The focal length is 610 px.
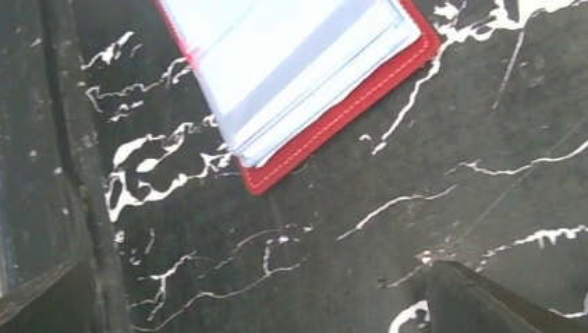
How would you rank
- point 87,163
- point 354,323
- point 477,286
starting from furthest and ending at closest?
point 87,163, point 354,323, point 477,286

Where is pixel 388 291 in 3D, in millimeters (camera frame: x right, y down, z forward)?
(37, 50, 240)

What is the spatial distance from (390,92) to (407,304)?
0.09m

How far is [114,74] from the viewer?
347 mm

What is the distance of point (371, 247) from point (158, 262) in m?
0.12

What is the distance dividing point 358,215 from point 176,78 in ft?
0.43

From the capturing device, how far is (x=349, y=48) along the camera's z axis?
0.25 metres

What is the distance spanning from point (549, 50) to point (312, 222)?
114 millimetres

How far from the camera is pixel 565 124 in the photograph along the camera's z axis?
0.22 meters

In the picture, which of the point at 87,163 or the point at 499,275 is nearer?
the point at 499,275

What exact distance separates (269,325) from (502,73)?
14.2 cm

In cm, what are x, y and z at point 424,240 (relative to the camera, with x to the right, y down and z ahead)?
(5.0, 2.9, 23.6)

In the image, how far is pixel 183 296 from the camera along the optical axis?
0.29 metres

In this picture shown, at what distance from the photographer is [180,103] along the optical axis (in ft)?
1.04

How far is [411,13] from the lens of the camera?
24.7cm

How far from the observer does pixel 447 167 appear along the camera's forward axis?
0.24 metres

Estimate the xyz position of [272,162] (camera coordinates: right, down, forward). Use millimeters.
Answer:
(-10, -2, 268)

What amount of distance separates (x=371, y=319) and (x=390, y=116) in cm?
8.3

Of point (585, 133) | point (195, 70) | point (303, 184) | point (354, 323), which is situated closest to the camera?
point (585, 133)

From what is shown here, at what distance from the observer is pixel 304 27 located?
0.27 metres

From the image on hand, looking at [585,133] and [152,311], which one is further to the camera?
[152,311]

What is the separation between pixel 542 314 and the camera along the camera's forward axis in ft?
0.34

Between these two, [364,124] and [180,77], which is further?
[180,77]
